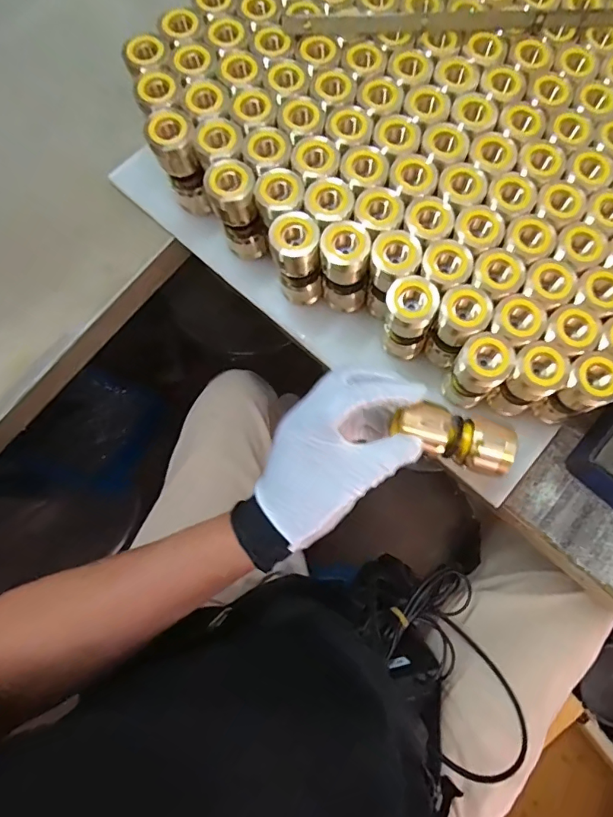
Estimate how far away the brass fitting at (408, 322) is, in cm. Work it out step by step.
Opposite edges: (422, 277), (389, 354)
Physical size: about 7.3 cm
Size in the image = sqrt((422 - 389)^2 + (354 - 277)^2) = 84 px
Focal length: about 470 px
Depth = focal length * physical size / size in the image = 470 * 7.3 / 84 = 40.8 cm
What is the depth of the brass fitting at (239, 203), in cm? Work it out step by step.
Opposite edges: (225, 159), (247, 260)
Physical size: about 9.4 cm
Size in the image = sqrt((247 - 225)^2 + (260 - 159)^2) = 103 px
Depth = focal length * physical size / size in the image = 470 * 9.4 / 103 = 42.9 cm
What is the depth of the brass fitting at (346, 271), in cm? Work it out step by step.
Opposite edges: (346, 220), (346, 312)
Physical size: about 8.2 cm
Size in the image = 312 - 220 = 92 px
Depth = focal length * physical size / size in the image = 470 * 8.2 / 92 = 41.9 cm
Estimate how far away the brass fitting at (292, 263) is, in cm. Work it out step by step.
Opposite edges: (295, 210), (298, 304)
Physical size: about 8.4 cm
Size in the image = sqrt((298 - 295)^2 + (304 - 210)^2) = 94 px
Depth = focal length * physical size / size in the image = 470 * 8.4 / 94 = 42.0 cm
